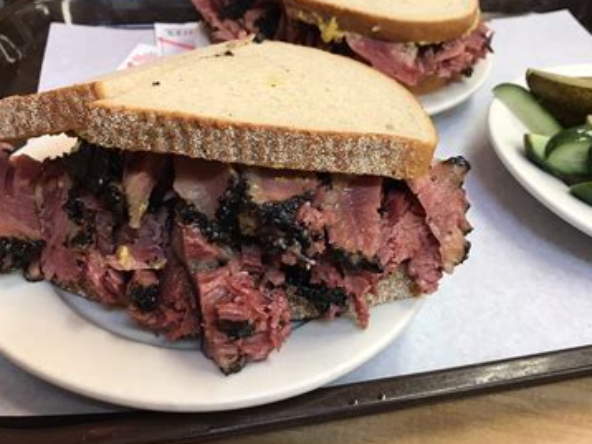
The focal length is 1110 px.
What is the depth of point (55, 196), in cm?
38.9
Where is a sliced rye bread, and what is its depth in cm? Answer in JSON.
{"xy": [243, 111], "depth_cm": 37.7}
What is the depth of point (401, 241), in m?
0.383
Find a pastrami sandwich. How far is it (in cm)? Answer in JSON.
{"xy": [222, 194], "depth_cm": 36.6}
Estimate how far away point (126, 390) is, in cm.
33.8
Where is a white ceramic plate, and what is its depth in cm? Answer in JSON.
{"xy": [149, 358], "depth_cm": 35.2}
